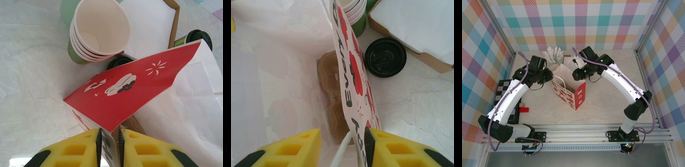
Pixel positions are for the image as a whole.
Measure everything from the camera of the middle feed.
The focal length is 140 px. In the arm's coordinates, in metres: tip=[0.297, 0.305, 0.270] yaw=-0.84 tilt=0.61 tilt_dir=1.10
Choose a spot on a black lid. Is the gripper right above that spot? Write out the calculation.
Black lid: pixel (385, 57)
Where the gripper would land: (368, 108)
Offset right in the picture ≈ 0.045 m
Offset up in the picture ≈ 0.119 m
Picture right, in the arm's axes = (cos(yaw), sin(yaw)) = (cos(-0.84), sin(-0.84)) = (0.667, -0.745)
Picture up, in the arm's axes = (-sin(yaw), cos(yaw)) = (0.745, 0.667)
Move = offset right · picture right + offset up · picture up = 0.045 · (0.667, -0.745) + 0.119 · (0.745, 0.667) = (0.119, 0.046) m
Goal = tip + move = (0.297, 0.305) + (0.119, 0.046) = (0.416, 0.351) m
Length of the move = √(0.119² + 0.046²) = 0.128 m
Lined up (within 0.02 m)? 0.128 ≥ 0.02, so no
